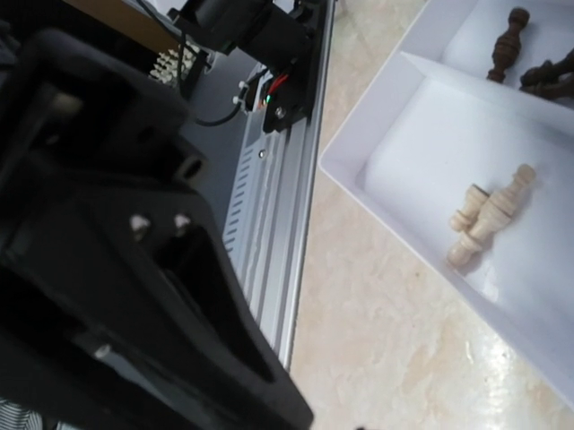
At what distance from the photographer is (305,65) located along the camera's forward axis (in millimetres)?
466

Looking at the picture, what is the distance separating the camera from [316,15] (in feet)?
1.640

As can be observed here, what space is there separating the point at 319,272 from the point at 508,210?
154mm

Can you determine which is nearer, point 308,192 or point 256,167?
point 308,192

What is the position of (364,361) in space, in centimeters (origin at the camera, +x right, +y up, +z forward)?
(5.1, -9.1, 27.5)

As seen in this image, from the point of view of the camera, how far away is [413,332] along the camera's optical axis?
0.842 ft

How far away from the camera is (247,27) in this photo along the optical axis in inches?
17.44

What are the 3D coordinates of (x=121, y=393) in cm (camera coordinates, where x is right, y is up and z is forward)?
(-3.7, -4.1, 9.7)

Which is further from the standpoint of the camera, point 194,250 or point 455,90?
point 455,90

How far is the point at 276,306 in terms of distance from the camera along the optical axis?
0.364 m

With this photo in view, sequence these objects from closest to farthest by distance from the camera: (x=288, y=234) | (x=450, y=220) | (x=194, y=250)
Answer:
(x=194, y=250), (x=450, y=220), (x=288, y=234)

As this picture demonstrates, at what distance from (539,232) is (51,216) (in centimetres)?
22.1

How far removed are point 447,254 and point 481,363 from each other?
0.214 ft

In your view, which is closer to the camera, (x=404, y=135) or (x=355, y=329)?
(x=355, y=329)

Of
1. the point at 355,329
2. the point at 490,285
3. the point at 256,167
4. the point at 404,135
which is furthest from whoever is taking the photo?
the point at 256,167

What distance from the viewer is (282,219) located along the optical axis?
40.6 cm

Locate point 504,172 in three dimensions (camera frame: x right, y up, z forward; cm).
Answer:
(12.7, 2.5, 24.6)

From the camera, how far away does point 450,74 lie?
0.920 feet

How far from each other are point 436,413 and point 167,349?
18.6cm

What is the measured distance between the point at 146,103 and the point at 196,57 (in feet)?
2.485

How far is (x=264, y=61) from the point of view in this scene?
1.590 ft

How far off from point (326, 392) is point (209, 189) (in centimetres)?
33.1

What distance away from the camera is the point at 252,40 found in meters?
0.457
